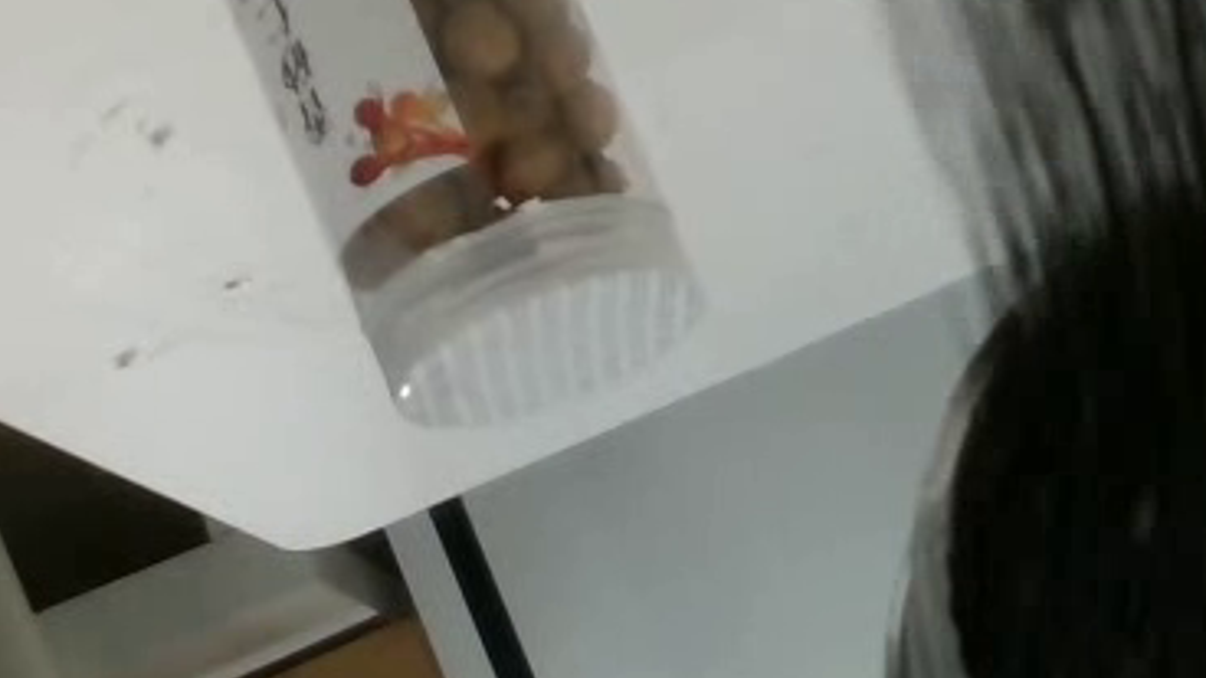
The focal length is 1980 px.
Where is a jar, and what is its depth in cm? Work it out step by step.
Pixel: (411, 24)
Edges: (290, 140), (583, 18)
Size in the image = √((583 - 290)² + (140 - 18)²) = 317 px
Real size ≈ 6.1 cm
Distance = focal length · real size / size in the image = 1980 · 6.1 / 317 = 38.1 cm
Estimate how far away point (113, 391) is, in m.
0.62
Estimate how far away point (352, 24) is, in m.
0.37
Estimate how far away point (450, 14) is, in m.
0.37
